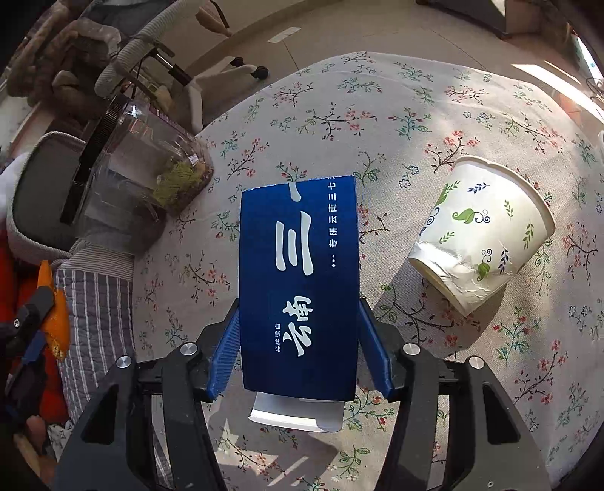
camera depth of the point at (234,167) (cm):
25.3
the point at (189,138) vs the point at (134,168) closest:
point at (134,168)
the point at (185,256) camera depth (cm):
25.2
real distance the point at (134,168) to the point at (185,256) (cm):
12.3
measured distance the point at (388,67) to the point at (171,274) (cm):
37.6
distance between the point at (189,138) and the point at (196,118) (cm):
62.4
